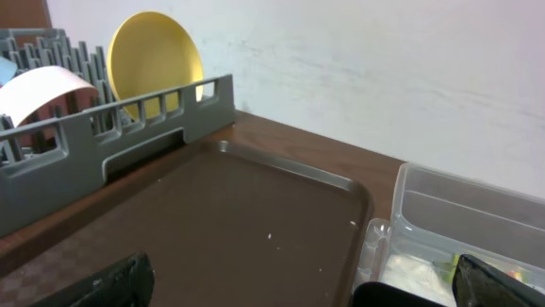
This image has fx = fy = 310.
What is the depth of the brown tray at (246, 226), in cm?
33.8
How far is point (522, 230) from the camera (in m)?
0.341
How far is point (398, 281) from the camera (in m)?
0.300
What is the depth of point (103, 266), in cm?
28.9
